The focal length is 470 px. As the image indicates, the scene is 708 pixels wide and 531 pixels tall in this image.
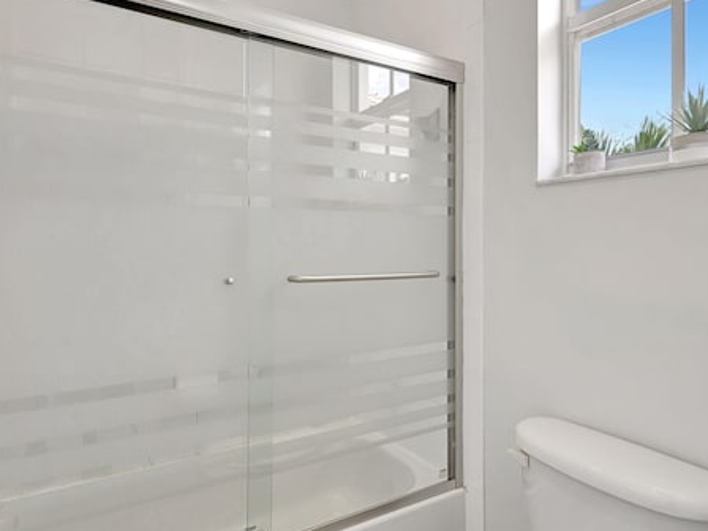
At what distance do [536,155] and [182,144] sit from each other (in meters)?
0.99

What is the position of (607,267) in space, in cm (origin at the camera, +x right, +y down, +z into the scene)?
(64, 0, 121)

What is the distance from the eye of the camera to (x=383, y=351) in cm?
151

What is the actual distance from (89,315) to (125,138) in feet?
1.44

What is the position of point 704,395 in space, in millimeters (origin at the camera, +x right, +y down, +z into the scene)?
(758, 280, 1053)

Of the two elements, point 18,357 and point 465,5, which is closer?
point 18,357

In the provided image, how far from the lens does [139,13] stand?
111 cm

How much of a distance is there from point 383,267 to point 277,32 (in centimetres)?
76

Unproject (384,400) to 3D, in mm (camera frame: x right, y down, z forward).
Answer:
(96, 427, 1515)

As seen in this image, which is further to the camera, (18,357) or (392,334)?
(392,334)

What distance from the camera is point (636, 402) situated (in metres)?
1.17

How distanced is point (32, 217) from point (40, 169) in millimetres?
108

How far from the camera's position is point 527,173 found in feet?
4.58

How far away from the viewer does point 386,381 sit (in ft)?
4.96

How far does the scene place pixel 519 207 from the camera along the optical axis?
142cm

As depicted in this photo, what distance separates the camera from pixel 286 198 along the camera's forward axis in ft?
4.28

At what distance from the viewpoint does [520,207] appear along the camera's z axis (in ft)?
4.65

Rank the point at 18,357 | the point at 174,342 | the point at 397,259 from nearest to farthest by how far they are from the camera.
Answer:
1. the point at 18,357
2. the point at 174,342
3. the point at 397,259

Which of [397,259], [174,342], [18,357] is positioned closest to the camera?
[18,357]

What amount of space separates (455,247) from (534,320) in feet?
1.16

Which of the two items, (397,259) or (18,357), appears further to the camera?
(397,259)

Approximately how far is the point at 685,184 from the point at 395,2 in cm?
138

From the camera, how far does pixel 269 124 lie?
1257 mm
